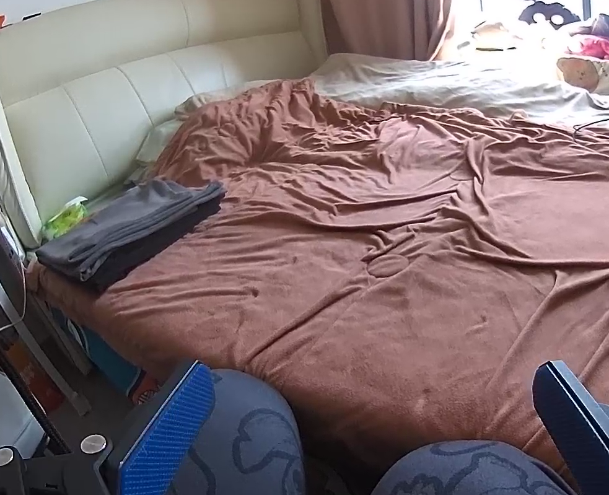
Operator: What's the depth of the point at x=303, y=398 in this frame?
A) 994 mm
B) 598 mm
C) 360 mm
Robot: C) 360 mm
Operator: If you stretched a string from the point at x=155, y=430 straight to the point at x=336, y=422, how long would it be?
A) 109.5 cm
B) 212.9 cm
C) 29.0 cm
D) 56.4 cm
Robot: C) 29.0 cm
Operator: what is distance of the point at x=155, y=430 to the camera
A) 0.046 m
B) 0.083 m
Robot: B) 0.083 m
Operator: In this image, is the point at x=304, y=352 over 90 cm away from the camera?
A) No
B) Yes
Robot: A) No
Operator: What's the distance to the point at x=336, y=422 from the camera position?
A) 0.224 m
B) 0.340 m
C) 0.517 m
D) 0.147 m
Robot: B) 0.340 m
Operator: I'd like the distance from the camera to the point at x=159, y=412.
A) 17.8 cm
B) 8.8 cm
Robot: B) 8.8 cm
